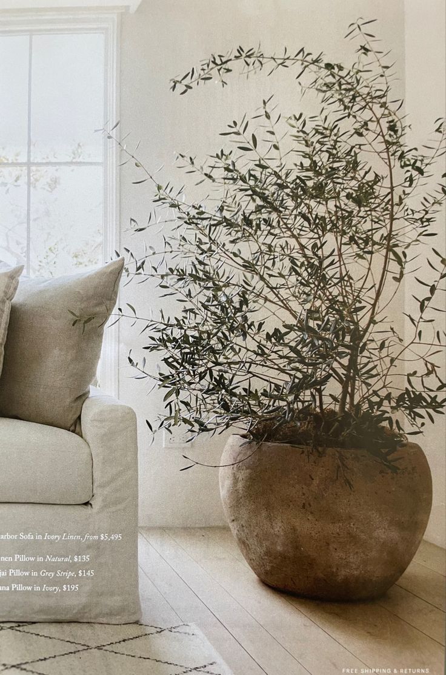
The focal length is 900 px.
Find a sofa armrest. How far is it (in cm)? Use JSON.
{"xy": [112, 453], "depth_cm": 257.4}
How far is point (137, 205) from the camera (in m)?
3.516
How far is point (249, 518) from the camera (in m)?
2.714
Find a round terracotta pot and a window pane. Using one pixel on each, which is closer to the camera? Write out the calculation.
Round terracotta pot: at (325, 517), depth ≈ 249.8 cm
Window pane: at (67, 96), depth ≈ 353.7 cm
Depths: 249.8 < 353.7
Answer: round terracotta pot
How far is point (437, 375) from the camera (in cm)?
169.0
